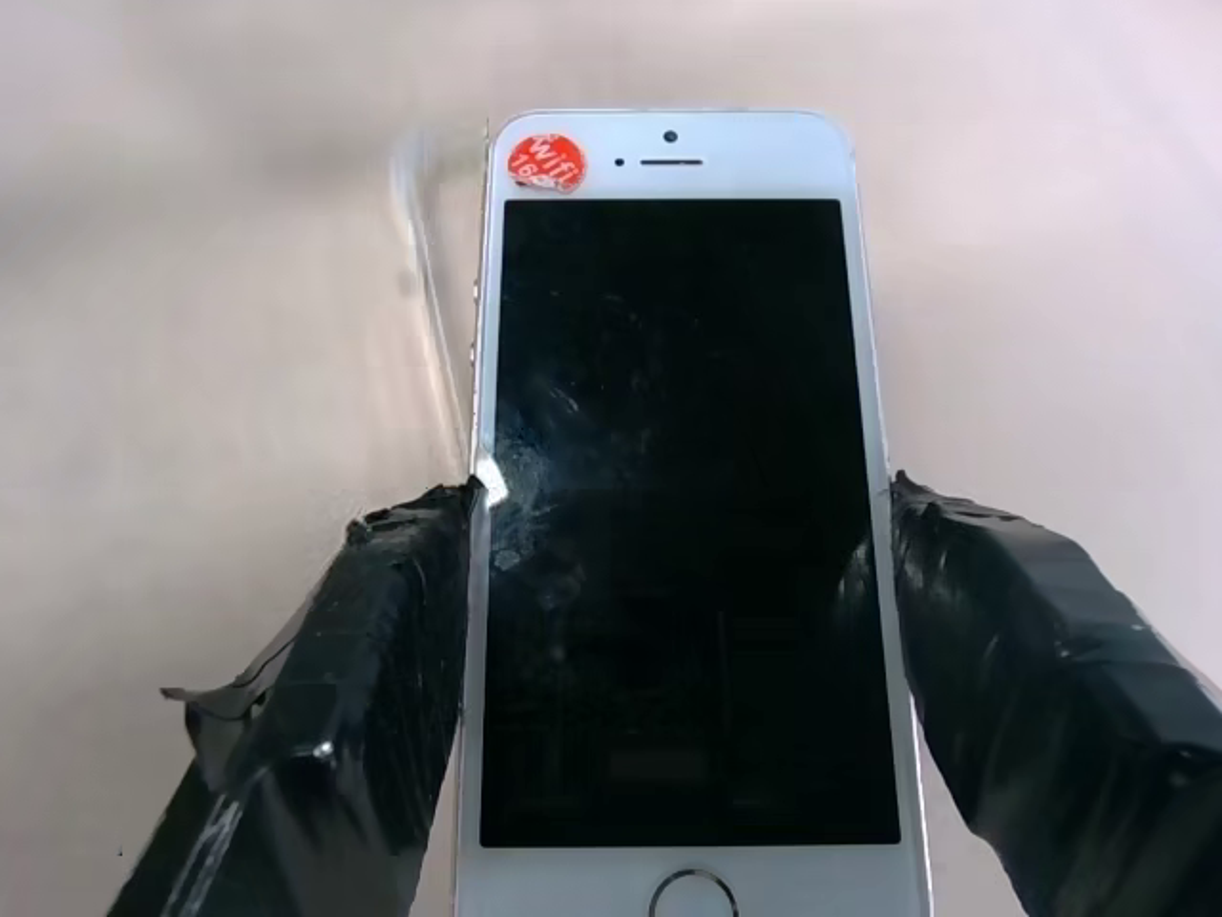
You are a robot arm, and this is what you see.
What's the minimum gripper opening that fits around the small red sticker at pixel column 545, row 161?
approximately 12mm
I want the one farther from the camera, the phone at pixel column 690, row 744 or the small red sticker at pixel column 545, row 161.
the small red sticker
